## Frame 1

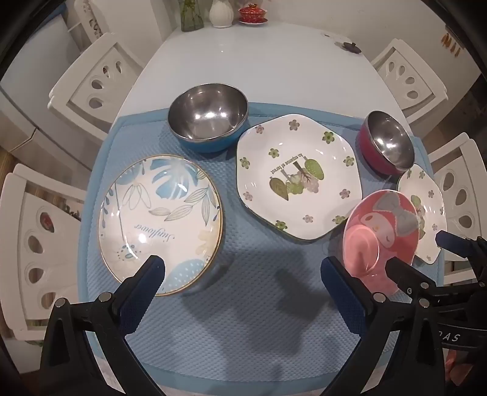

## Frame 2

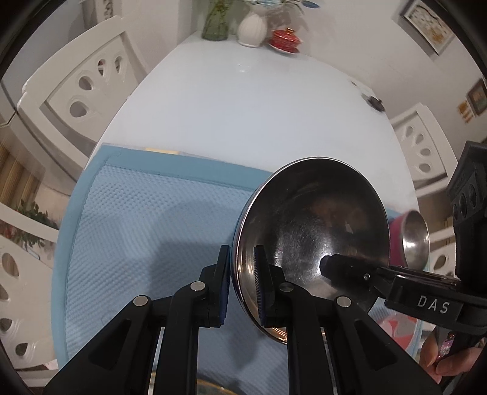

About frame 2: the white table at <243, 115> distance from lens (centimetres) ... 29.2
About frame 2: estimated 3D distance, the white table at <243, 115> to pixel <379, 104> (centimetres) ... 55.7
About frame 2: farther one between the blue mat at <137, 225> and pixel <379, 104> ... pixel <379, 104>
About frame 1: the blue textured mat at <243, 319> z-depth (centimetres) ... 22.7
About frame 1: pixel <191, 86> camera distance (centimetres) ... 35.2
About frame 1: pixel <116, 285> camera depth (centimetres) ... 24.2
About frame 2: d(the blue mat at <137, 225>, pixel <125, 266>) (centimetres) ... 5.1
